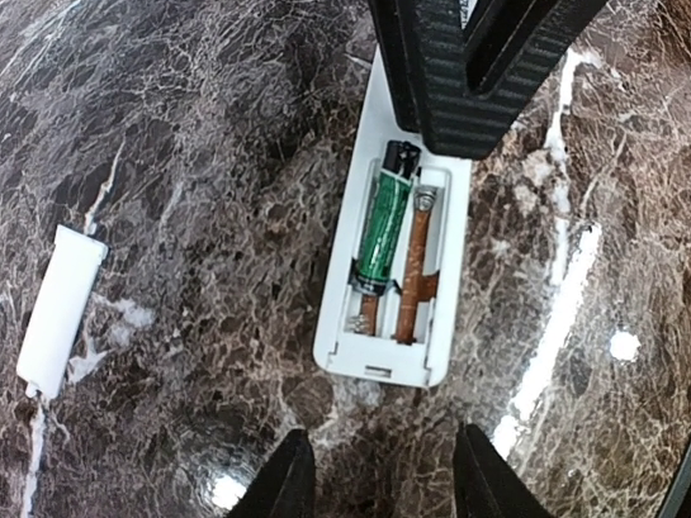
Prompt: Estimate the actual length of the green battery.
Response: Roughly 42 mm.

